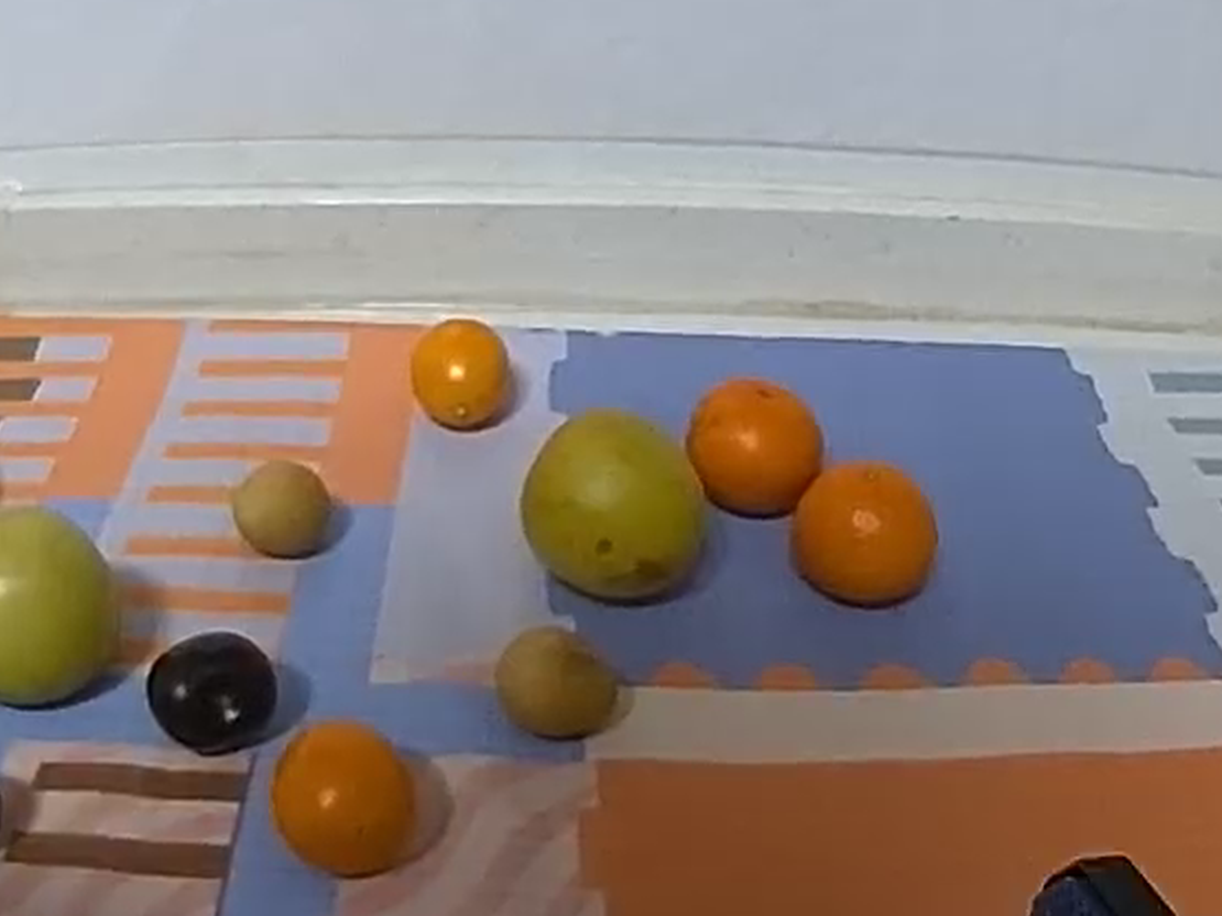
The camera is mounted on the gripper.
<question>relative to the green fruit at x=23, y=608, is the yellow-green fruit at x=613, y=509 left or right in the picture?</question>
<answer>right</answer>
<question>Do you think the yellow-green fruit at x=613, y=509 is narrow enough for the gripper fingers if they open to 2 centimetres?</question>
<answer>Nope</answer>
